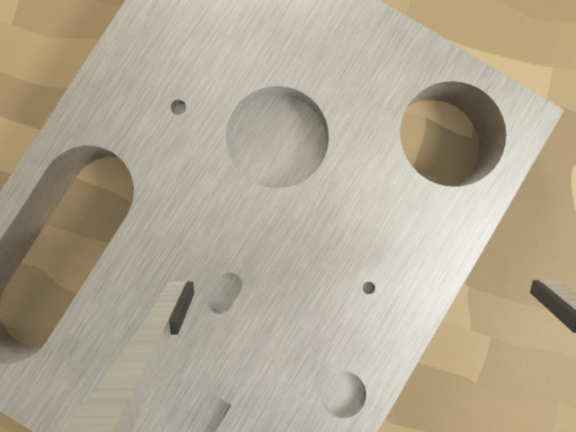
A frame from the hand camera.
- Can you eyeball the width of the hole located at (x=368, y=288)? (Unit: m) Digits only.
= 0.005
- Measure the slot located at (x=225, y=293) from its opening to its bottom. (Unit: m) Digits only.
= 0.005
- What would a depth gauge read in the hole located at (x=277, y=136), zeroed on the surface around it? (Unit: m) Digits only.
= 0.010
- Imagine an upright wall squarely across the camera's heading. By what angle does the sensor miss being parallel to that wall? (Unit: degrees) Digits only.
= 87
